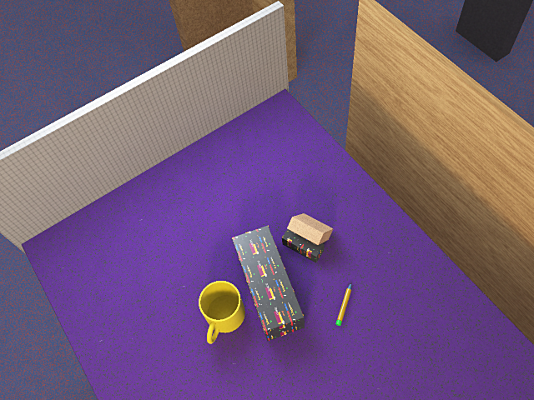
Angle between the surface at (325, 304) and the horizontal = 0°
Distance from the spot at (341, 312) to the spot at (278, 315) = 146 mm
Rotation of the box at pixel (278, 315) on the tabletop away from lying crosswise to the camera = 71°
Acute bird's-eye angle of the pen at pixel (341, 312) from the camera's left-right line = 70°
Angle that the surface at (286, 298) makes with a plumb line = 90°
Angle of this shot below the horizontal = 60°
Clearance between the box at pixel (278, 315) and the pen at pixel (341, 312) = 65 mm
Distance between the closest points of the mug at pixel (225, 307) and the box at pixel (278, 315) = 22 mm
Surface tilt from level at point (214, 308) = 0°
